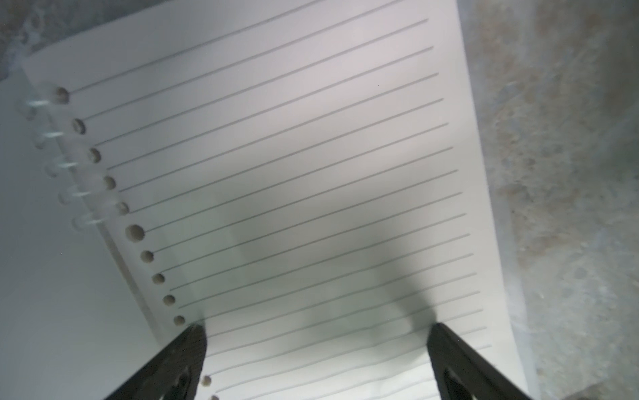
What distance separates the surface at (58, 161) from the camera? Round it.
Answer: About 4 in.
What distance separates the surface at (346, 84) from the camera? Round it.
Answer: About 3 in.
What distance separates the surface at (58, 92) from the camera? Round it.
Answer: About 3 in.
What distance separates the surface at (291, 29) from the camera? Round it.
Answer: About 3 in.
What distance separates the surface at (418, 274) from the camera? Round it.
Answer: About 4 in.
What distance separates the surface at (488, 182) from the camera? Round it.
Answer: About 4 in.
